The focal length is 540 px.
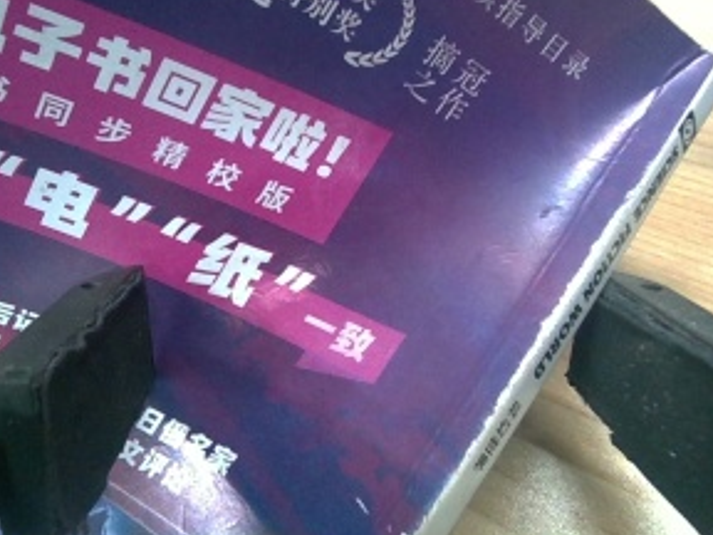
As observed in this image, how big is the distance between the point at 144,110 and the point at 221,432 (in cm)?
5.6

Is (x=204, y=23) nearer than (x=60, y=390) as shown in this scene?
No

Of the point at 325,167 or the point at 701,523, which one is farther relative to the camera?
the point at 325,167

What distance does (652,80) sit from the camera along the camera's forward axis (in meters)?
0.090

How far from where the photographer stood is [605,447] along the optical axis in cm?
11.5

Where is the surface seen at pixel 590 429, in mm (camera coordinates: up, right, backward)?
(-34, 49, -118)

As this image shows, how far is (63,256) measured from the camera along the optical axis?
0.087m

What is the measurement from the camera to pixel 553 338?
79 mm

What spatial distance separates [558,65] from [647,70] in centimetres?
1.5

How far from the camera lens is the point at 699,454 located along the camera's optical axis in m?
0.066

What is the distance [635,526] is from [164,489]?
8.8cm

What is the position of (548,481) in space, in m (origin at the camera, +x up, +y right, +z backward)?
(-0.044, 0.039, -0.114)

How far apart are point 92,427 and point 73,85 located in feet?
0.168

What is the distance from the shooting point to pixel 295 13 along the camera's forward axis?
0.269ft

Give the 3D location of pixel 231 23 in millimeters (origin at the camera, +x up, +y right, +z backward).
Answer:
(37, -19, -80)

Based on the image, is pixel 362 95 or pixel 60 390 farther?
pixel 362 95

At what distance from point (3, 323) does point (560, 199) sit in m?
0.095

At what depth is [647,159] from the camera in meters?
0.083

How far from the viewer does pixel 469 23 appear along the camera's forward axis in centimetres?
8.5

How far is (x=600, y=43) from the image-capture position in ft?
0.287
